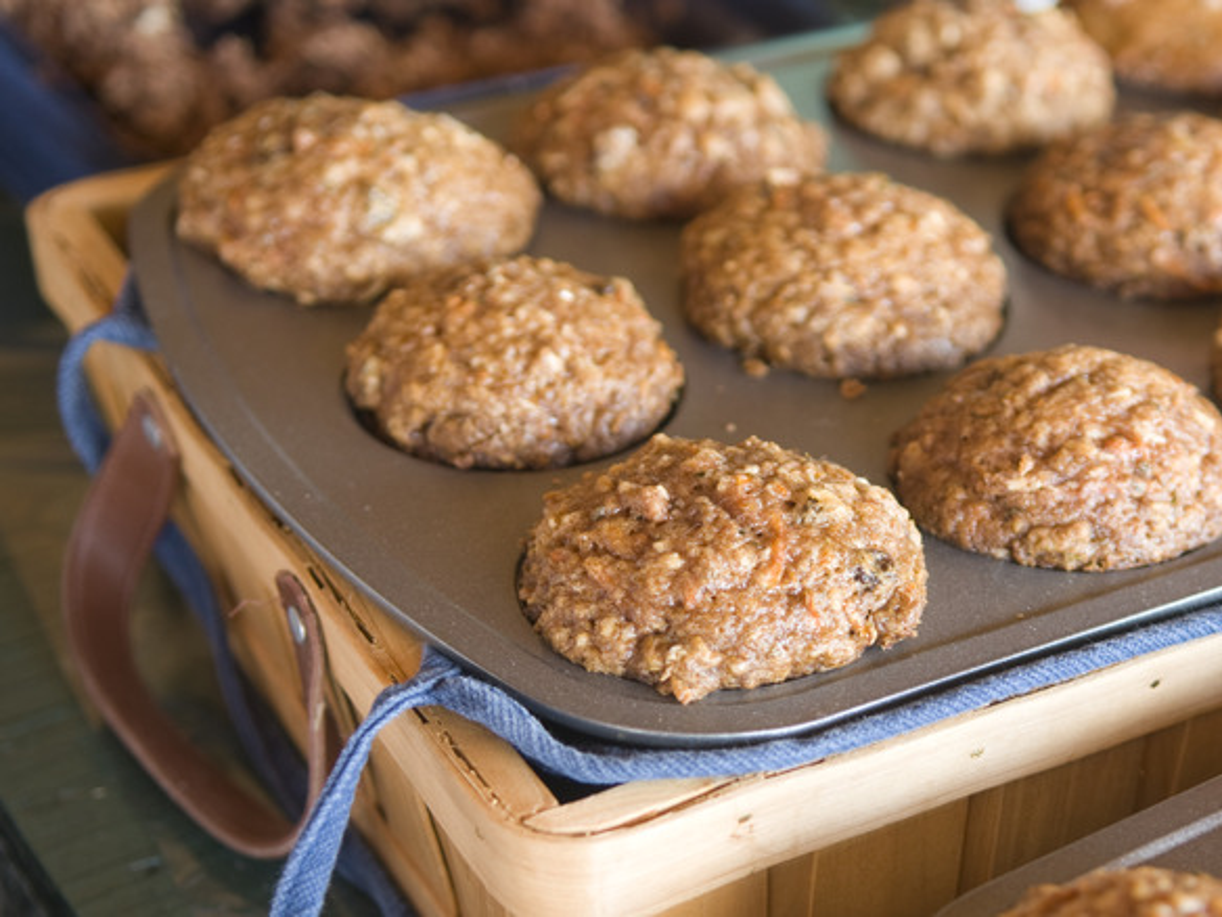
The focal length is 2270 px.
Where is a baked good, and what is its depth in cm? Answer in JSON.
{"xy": [720, 568], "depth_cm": 41.1}
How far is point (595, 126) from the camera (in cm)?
54.3
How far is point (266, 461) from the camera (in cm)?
45.6
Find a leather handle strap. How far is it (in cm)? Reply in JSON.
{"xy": [109, 645], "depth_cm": 51.2}
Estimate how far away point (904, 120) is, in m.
0.576
